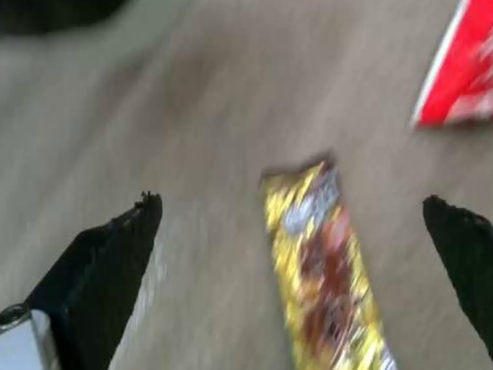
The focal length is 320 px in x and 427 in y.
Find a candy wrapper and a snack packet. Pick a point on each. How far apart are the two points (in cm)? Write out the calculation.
Candy wrapper: pixel (329, 285), depth ~ 26.9 cm
Snack packet: pixel (482, 82), depth ~ 30.2 cm
Gap across the image ~ 20.7 cm
Depth gap = 30.2 - 26.9 = 3.3 cm
Total distance = sqrt(gap across the image**2 + depth gap**2) = sqrt(20.7**2 + 3.3**2) = 21.0 cm
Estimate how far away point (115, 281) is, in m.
0.092
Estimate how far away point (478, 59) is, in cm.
31.3
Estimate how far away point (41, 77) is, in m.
0.487
